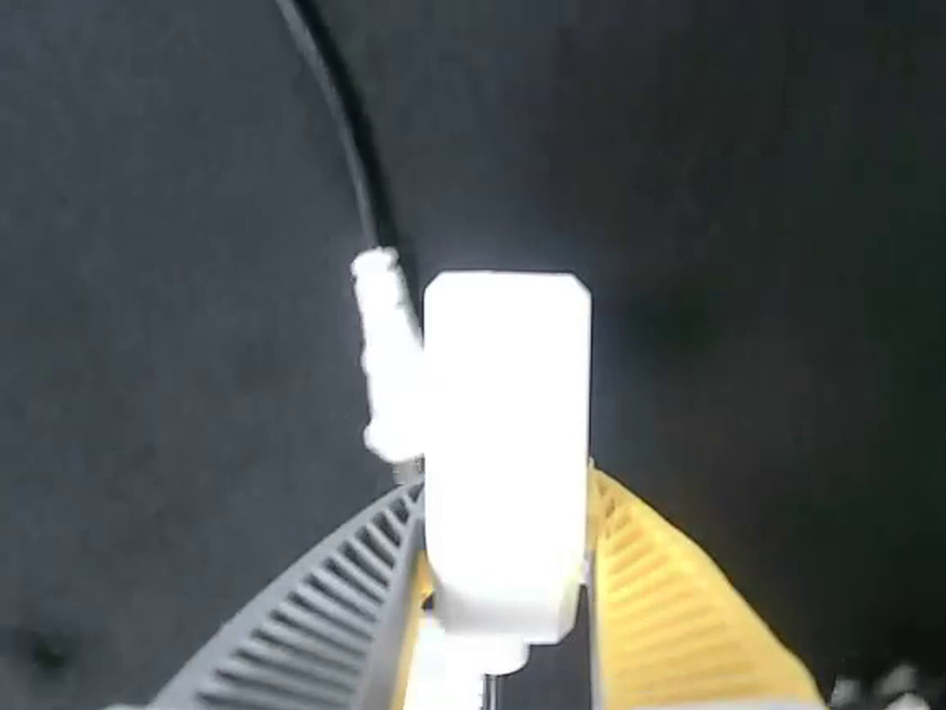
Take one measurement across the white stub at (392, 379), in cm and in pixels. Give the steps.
True span: about 4.1 cm
Edge pixels: (382, 247), (399, 464)
Apparent span = sqrt((399 - 382)^2 + (464 - 247)^2) = 218 px
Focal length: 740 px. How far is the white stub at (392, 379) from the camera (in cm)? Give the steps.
Depth = focal length * true span / apparent span = 740 * 4.1 / 218 = 13.9 cm
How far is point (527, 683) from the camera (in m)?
0.18
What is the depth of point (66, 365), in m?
0.15
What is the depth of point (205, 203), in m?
0.14
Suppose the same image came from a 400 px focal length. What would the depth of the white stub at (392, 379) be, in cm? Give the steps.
Depth = focal length * true span / apparent span = 400 * 4.1 / 218 = 7.5 cm
